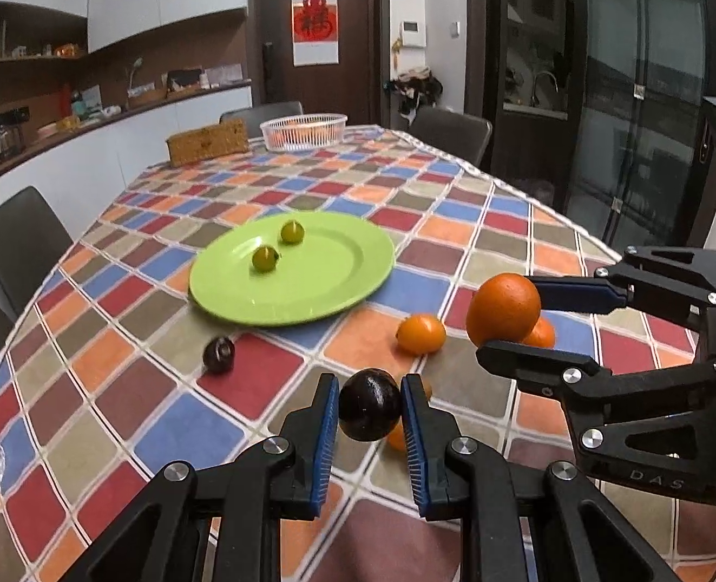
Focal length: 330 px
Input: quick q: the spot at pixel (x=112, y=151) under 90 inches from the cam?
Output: Yep.
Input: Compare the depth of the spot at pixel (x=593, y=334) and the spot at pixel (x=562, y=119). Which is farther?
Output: spot at pixel (x=562, y=119)
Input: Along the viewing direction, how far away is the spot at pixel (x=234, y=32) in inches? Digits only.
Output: 61.3
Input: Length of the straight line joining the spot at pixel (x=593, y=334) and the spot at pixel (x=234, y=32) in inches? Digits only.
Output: 94.0
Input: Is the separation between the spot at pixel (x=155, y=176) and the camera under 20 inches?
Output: Nope.
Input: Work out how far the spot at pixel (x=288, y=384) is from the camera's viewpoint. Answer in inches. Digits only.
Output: 9.3
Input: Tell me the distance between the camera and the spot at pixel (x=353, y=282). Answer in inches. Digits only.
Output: 12.3
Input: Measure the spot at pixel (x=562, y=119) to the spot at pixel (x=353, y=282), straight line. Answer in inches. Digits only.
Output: 102.4
